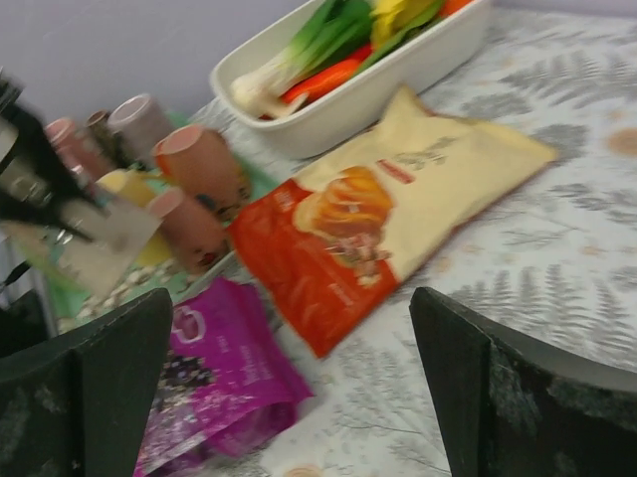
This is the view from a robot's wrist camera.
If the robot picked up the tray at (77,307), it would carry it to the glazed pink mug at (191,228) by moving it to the right in the frame.
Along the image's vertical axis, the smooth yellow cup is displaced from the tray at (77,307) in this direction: up.
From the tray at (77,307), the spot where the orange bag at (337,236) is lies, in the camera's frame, 31.5 cm right, 8.8 cm up and 12.6 cm back.
